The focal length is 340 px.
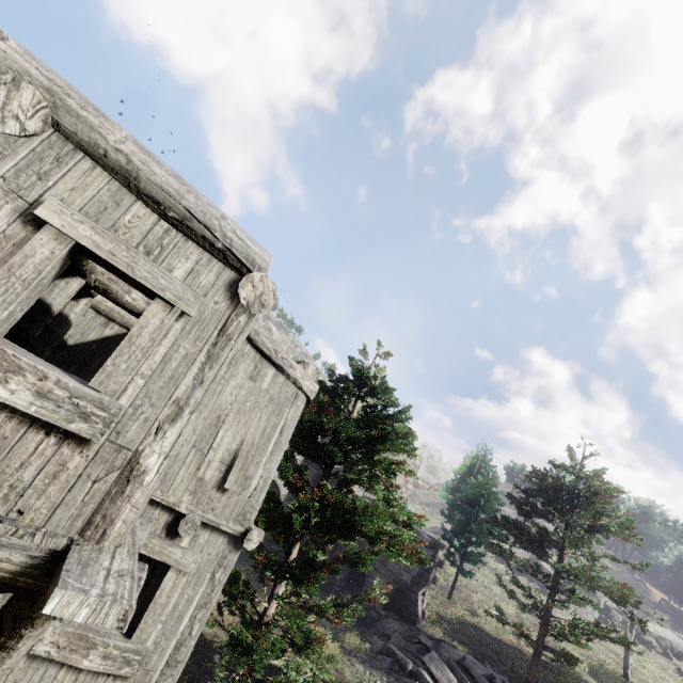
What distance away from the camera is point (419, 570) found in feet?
62.5

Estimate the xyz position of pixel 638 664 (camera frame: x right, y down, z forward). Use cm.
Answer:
(2282, 2478, 2622)

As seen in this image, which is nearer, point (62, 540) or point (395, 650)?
point (62, 540)

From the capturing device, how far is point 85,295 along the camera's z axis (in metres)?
8.20

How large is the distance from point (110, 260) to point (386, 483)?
890 cm

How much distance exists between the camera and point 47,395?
2.49 meters

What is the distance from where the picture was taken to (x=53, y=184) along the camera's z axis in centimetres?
272

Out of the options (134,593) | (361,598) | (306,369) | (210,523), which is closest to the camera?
(134,593)

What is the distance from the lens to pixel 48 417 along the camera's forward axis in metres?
2.48

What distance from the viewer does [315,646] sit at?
7.09 m

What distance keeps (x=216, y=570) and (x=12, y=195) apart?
17.7ft

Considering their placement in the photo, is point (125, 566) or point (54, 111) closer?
point (125, 566)

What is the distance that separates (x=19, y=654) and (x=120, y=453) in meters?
1.96

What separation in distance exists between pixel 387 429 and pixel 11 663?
7.94 metres

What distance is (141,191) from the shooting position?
10.00 feet

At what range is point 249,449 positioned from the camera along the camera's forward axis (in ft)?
18.5

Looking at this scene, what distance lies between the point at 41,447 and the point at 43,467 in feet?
0.49

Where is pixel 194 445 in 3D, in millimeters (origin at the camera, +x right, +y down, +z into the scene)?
(-2244, 1591, 5223)

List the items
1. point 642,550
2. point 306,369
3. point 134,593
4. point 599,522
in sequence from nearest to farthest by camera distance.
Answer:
point 134,593, point 306,369, point 599,522, point 642,550

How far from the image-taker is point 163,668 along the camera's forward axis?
483 cm

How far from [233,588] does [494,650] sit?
19394mm

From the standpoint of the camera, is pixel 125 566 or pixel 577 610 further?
pixel 577 610

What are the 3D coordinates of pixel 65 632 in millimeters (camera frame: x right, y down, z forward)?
(-3364, 3546, 4164)
